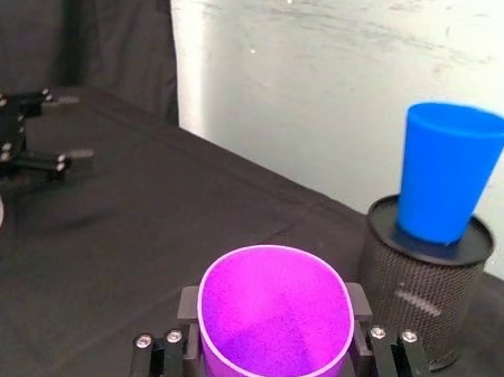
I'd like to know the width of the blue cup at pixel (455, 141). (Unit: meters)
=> 0.052 m.
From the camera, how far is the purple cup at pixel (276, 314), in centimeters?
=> 16.9 cm.
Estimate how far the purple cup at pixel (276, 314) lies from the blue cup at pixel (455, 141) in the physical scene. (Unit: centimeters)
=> 15.7 cm.
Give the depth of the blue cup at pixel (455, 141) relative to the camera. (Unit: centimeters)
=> 25.5 cm.
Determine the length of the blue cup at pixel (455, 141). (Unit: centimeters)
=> 9.6 cm.
